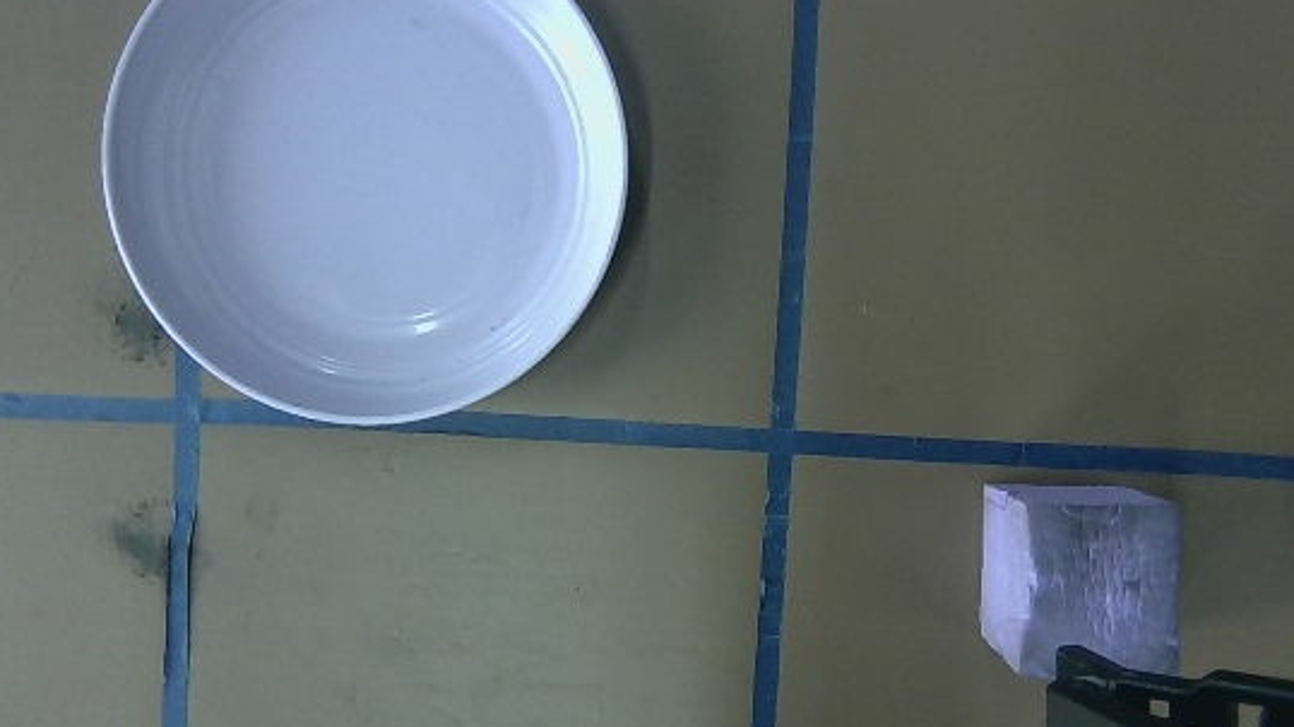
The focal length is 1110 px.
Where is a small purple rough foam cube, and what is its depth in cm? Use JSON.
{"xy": [1078, 569], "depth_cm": 39.5}
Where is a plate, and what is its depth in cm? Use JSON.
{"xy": [369, 138], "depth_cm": 44.2}
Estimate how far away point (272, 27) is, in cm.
43.5
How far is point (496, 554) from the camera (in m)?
0.45
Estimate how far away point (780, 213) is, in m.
0.45
